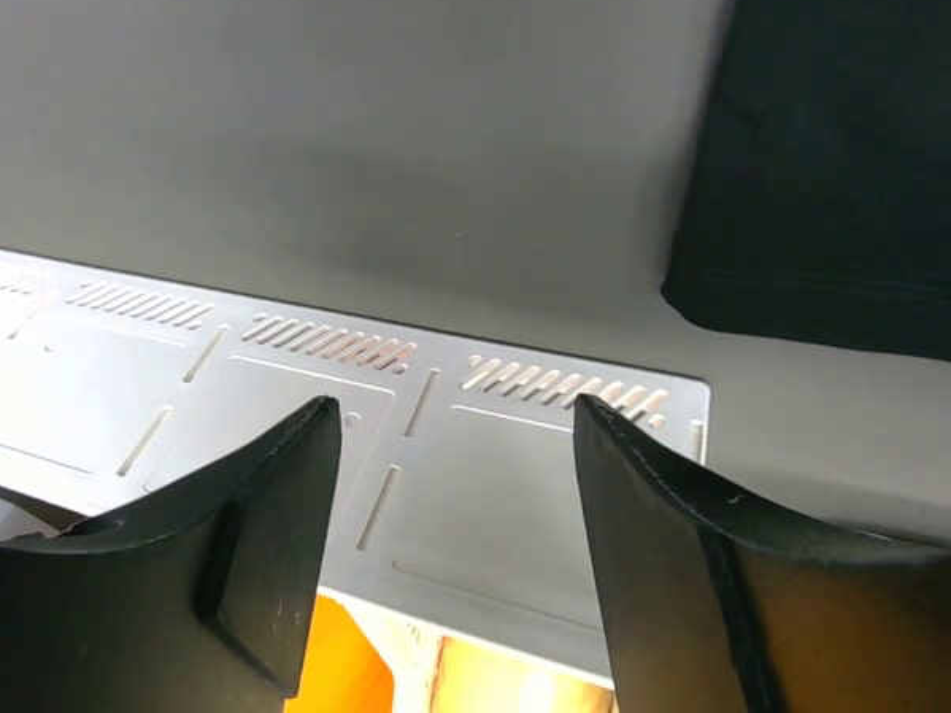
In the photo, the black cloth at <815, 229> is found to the right of the gripper.
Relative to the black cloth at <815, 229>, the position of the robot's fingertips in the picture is lower.
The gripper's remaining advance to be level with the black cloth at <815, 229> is 2 centimeters.
